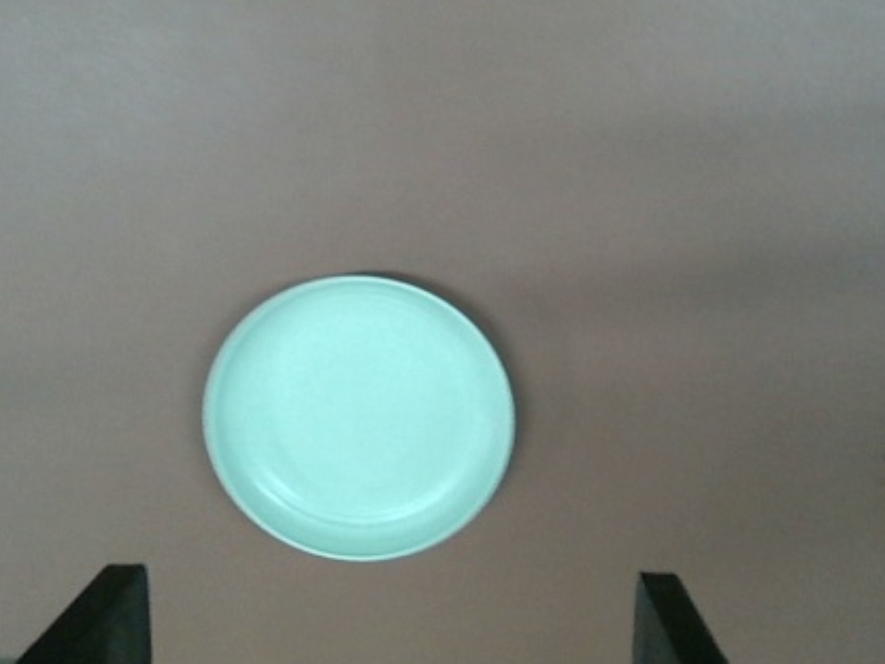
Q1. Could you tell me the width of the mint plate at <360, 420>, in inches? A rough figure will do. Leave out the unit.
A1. 8

